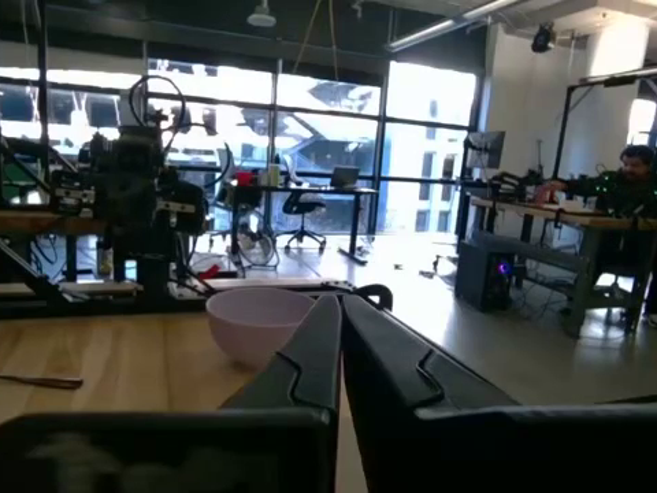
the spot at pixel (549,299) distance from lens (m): 3.72
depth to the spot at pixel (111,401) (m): 0.46
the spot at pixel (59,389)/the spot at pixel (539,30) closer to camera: spot at pixel (59,389)
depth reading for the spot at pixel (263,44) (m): 4.48
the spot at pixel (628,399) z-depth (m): 2.39
